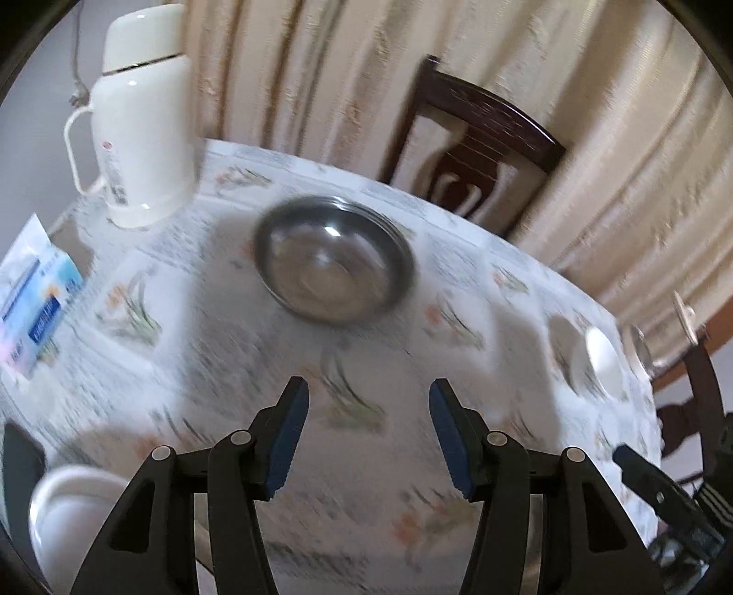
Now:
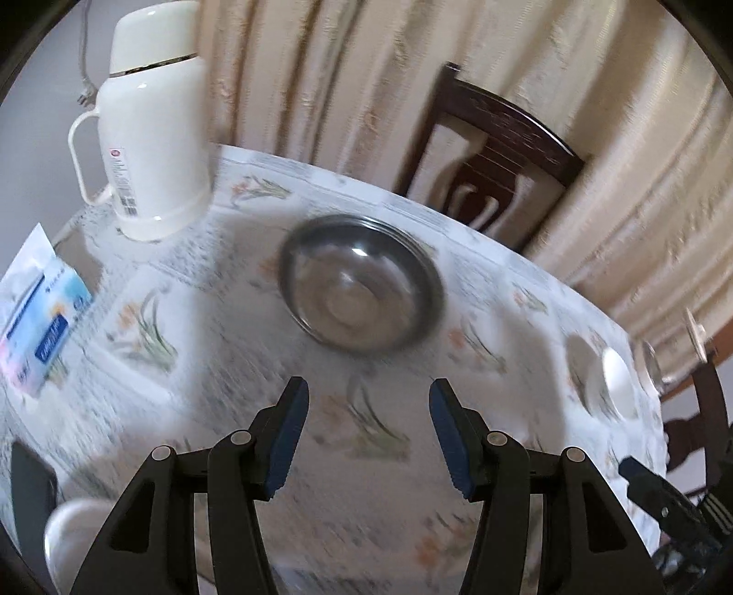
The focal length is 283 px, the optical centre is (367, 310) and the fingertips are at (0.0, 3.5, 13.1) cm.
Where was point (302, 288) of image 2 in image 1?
[279, 266]
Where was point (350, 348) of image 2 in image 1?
[324, 320]
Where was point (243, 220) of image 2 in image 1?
[227, 208]
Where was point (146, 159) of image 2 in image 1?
[135, 151]
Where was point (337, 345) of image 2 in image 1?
[311, 317]
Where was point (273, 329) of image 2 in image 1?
[252, 305]
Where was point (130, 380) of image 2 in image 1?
[117, 355]
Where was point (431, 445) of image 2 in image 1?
[406, 417]
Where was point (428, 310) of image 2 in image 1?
[400, 284]
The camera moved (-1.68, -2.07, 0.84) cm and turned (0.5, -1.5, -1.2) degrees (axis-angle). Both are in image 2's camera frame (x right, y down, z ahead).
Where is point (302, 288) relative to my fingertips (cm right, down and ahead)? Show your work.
In image 1: (279, 266)
Lens distortion: too large to triangulate
Estimated depth: about 24.1 cm
Right of the camera = (x - centre x) * depth / focal length = (302 - 367) * 24.1 / 283 = -5.5 cm
Down from the camera = (y - centre y) * depth / focal length = (288 - 310) * 24.1 / 283 = -1.9 cm
From the fingertips = (right, down, depth) - fingertips = (-5.5, -1.9, 24.1) - (0.0, 3.5, 13.1) = (-5.5, -5.4, 11.0) cm
Between the fingers? no
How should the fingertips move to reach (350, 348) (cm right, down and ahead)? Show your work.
In image 1: (324, 320)
Lens distortion: small
Without the rotation = (324, 320) rotated by (-0.5, 1.5, 1.2) degrees = (331, 322)
Disparity in y = 322 - 348 = -26 px
Pixels from centre = 322 - 310 = 12 px
Depth = (focal length * move down - pixels from centre * move ahead) / disparity = (283 * (-2.07) - 12 * 0.84) / (-26) = (-585.81 - 10.08) / (-26) = -595.89 / (-26) = 22.9 cm
Right of the camera = (x - centre x) * depth / focal length = (350 - 367) * 22.9 / 283 = -1.4 cm
Down from the camera = (y - centre y) * depth / focal length = (348 - 310) * 22.9 / 283 = 3.1 cm
From the fingertips = (right, down, depth) - fingertips = (-1.4, 3.1, 22.9) - (0.0, 3.5, 13.1) = (-1.4, -0.4, 9.8) cm
Between the fingers? no
